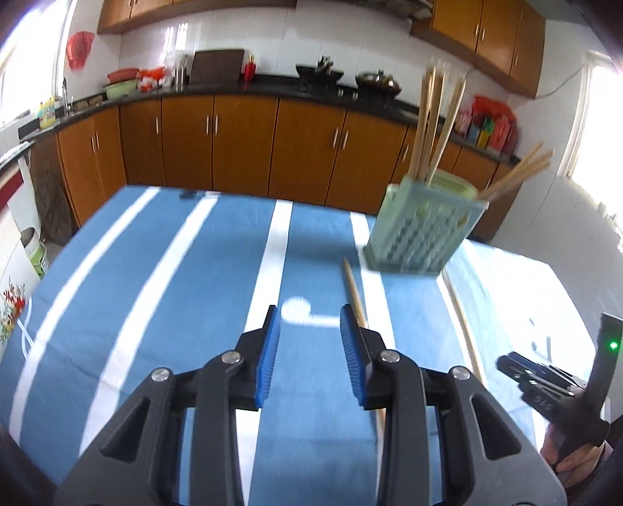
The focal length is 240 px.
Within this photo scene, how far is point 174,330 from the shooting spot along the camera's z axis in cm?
20.1

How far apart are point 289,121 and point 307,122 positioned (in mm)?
101

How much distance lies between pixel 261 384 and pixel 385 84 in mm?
1588

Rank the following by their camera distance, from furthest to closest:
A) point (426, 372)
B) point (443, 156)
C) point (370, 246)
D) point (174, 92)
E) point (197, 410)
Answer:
point (443, 156), point (174, 92), point (370, 246), point (426, 372), point (197, 410)

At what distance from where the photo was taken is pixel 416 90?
1.418 meters

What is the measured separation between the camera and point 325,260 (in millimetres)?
320

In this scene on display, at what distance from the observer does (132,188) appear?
370 mm

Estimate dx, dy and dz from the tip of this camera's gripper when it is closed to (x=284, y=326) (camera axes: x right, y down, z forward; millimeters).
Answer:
(-27, 39, 103)

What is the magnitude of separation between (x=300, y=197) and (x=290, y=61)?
105.7cm

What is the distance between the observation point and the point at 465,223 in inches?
10.38

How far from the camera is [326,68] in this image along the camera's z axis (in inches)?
41.31

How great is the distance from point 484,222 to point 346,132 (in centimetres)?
131.9

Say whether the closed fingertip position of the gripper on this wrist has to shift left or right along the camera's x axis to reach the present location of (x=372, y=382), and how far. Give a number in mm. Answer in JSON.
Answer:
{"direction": "right", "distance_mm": 20}

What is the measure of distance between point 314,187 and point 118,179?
1.420 meters

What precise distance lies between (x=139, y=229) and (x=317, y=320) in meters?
0.291

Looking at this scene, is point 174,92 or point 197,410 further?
point 174,92

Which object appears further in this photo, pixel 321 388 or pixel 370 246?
pixel 370 246

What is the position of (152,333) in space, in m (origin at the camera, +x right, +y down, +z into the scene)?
(-0.158, 0.079, 0.191)

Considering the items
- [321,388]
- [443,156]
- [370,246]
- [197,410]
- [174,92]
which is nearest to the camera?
[197,410]

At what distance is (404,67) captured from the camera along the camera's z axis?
1.300m

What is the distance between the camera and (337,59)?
51.46 inches

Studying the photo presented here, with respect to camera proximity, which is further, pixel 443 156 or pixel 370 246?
pixel 443 156

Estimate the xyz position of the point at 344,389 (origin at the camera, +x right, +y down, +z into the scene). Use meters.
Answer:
(0.030, 0.123, 0.192)

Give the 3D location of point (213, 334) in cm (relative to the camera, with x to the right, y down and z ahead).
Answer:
(-9.4, 7.8, 21.0)

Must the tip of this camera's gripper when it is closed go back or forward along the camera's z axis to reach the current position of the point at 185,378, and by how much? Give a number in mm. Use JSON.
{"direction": "back", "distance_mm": 63}

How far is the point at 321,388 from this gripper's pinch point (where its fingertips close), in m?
0.104

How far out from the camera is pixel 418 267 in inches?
12.61
